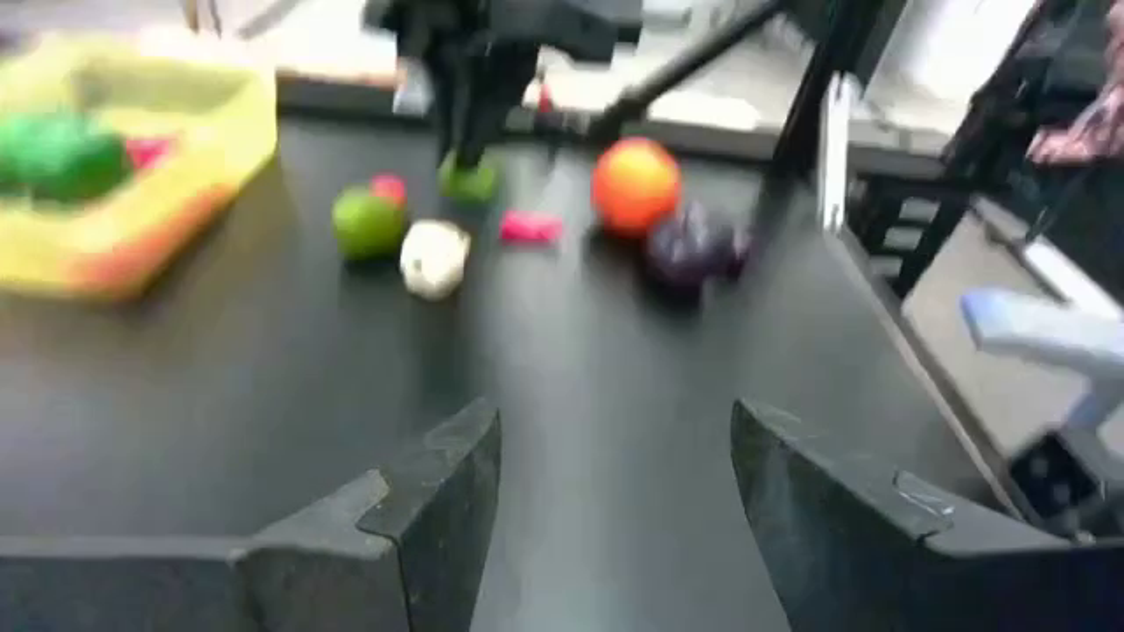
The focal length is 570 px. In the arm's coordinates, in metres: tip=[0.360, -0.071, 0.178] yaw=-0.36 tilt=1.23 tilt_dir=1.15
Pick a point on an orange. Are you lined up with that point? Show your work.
Orange: at (638, 183)
Where the gripper would land, going straight down: below the image
Gap right in the image ≈ 0.064 m
Gap up in the image ≈ 0.344 m
Image right, in the arm's axes = (cos(yaw), sin(yaw)) = (cos(-0.36), sin(-0.36)) = (0.936, -0.352)
Image up, in the arm's axes = (-sin(yaw), cos(yaw)) = (0.352, 0.936)
Move = gap right × image right + gap up × image up = 0.064 × (0.936, -0.352) + 0.344 × (0.352, 0.936) = (0.181, 0.299) m
Target = tip + move = (0.360, -0.071) + (0.181, 0.299) = (0.541, 0.228) m
Length of the move = √(0.181² + 0.299²) = 0.350 m
Lined up (within 0.02 m)? 0.350 ≥ 0.02, so no
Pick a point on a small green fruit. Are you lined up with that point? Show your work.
Small green fruit: at (369, 218)
Where the gripper would land, going straight down: below the image
Gap right in the image ≈ -0.130 m
Gap up in the image ≈ 0.282 m
Image right, in the arm's axes = (cos(yaw), sin(yaw)) = (cos(-0.36), sin(-0.36)) = (0.936, -0.352)
Image up, in the arm's axes = (-sin(yaw), cos(yaw)) = (0.352, 0.936)
Move = gap right × image right + gap up × image up = -0.130 × (0.936, -0.352) + 0.282 × (0.352, 0.936) = (-0.022, 0.310) m
Target = tip + move = (0.360, -0.071) + (-0.022, 0.310) = (0.338, 0.239) m
Length of the move = √((-0.022)² + 0.310²) = 0.311 m
Lined up (within 0.02 m)? 0.311 ≥ 0.02, so no
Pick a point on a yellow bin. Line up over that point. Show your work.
Yellow bin: at (88, 253)
Where the gripper would land, going straight down: below the image
Gap right in the image ≈ -0.272 m
Gap up in the image ≈ 0.207 m
Image right, in the arm's axes = (cos(yaw), sin(yaw)) = (cos(-0.36), sin(-0.36)) = (0.936, -0.352)
Image up, in the arm's axes = (-sin(yaw), cos(yaw)) = (0.352, 0.936)
Move = gap right × image right + gap up × image up = -0.272 × (0.936, -0.352) + 0.207 × (0.352, 0.936) = (-0.182, 0.289) m
Target = tip + move = (0.360, -0.071) + (-0.182, 0.289) = (0.178, 0.218) m
Length of the move = √((-0.182)² + 0.289²) = 0.342 m
Lined up before the move (within 0.02 m)? 0.342 ≥ 0.02, so no
